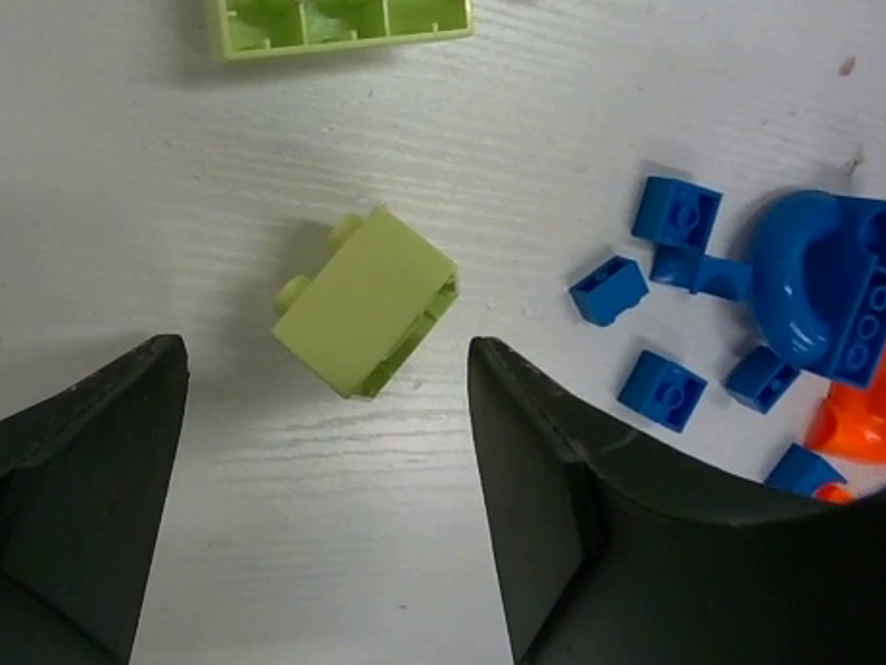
Question: Is a small rightward camera yaw a good way to centre the small blue brick at (662,393)?
(A) no
(B) yes
Answer: (B)

Question: In this photo, which way should my eyes move to go from the small lime-green brick at (354,321) to the small blue brick at (662,393), right or left?
(A) left
(B) right
Answer: (B)

